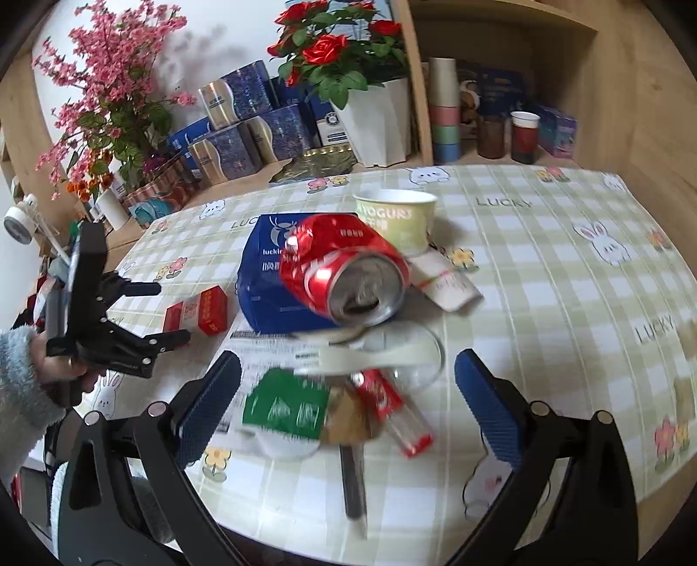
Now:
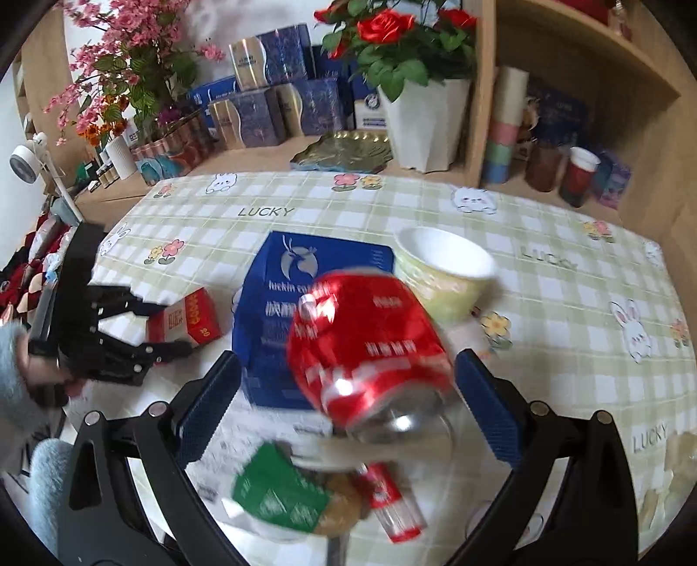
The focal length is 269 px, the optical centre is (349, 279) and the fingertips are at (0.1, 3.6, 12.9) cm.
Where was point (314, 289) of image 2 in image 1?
[295, 231]
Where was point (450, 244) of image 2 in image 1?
[401, 194]
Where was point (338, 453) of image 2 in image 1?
[334, 359]
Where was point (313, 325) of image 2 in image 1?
[297, 253]
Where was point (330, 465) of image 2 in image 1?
[328, 370]
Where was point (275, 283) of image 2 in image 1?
[268, 250]
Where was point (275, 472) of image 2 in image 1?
[279, 382]
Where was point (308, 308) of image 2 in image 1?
[291, 244]
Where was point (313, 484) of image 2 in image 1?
[314, 383]
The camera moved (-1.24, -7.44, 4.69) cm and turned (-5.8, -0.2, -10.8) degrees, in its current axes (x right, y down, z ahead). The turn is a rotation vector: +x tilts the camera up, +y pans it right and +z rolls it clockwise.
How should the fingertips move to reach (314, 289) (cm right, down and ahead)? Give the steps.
Same point in image 1: (295, 231)
Lens distortion: small
With the camera's turn undone = (295, 231) rotated by (5.8, 0.2, 10.8) degrees = (307, 193)
Shift in y = 193 − 289 = -96 px
Pixels from centre = 193 − 279 = -86 px
Depth = (focal length × move down − pixels from centre × move ahead) ÷ shift = (269 × (-7.44) − (-86) × 4.69) ÷ (-96) = (-2001.36 − (-403.34)) ÷ (-96) = -1598.02 ÷ (-96) = 16.6 cm
Right of the camera = (x − centre x) × depth ÷ focal length = (314 − 349) × 16.6 ÷ 269 = -2.2 cm
Down from the camera = (y − centre y) × depth ÷ focal length = (289 − 279) × 16.6 ÷ 269 = 0.6 cm
Offset = (right, down, depth) − fingertips = (-2.2, 0.6, 16.6) − (0.1, 3.6, 12.9) = (-2.3, -3.0, 3.7) cm
Is that point where the fingertips would close? no
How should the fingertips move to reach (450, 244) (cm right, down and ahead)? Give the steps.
Same point in image 1: (401, 194)
Lens distortion: small
With the camera's turn undone = (401, 194) rotated by (5.8, 0.2, 10.8) degrees = (422, 175)
Shift in y = 175 − 244 = -69 px
Pixels from centre = 175 − 279 = -104 px
Depth = (focal length × move down − pixels from centre × move ahead) ÷ shift = (269 × (-7.44) − (-104) × 4.69) ÷ (-69) = (-2001.36 − (-487.76)) ÷ (-69) = -1513.6 ÷ (-69) = 21.9 cm
Right of the camera ≈ 8.8 cm
Down from the camera ≈ -3.1 cm
Offset = (right, down, depth) − fingertips = (8.8, -3.1, 21.9) − (0.1, 3.6, 12.9) = (8.7, -6.7, 9.0) cm
Is that point where the fingertips would close? no
